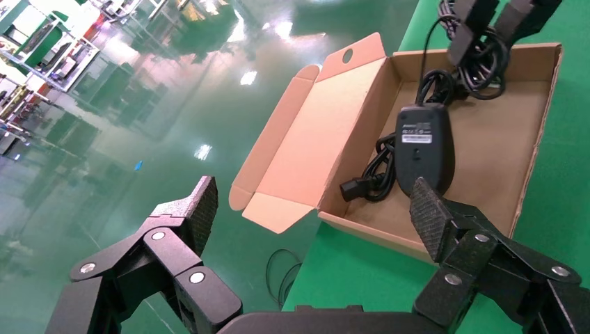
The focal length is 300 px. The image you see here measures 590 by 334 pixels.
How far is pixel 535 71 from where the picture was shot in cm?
33.1

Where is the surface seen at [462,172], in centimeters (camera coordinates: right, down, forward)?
(18.8, 0.2, 34.0)

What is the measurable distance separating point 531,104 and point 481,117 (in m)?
0.05

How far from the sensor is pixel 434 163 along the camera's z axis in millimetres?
296

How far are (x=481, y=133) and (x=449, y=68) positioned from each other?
9.7cm

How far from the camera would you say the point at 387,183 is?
0.38 metres

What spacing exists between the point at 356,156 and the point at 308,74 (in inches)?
10.33

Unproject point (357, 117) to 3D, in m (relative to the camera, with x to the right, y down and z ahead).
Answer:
(0.081, -0.071, 0.401)

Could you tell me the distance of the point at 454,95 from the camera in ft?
1.25

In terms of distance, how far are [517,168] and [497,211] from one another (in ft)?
0.17

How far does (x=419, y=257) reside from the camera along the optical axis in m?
0.31

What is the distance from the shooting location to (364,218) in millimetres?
377

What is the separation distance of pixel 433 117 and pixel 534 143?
0.373ft

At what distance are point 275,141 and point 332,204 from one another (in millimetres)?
216

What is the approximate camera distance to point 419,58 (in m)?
0.40

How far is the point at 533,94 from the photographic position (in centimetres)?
33.6

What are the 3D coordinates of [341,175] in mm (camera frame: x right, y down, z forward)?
(59, 5, 387)

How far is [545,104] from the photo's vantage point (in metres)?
0.32
